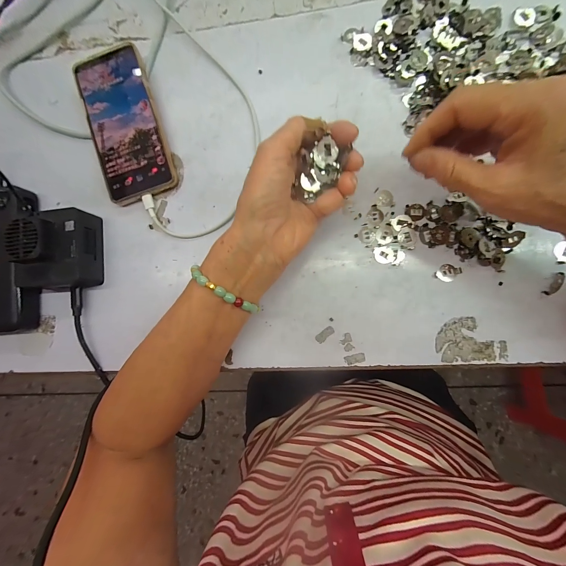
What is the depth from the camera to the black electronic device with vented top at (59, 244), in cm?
25.8
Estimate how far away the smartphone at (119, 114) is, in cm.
27.2
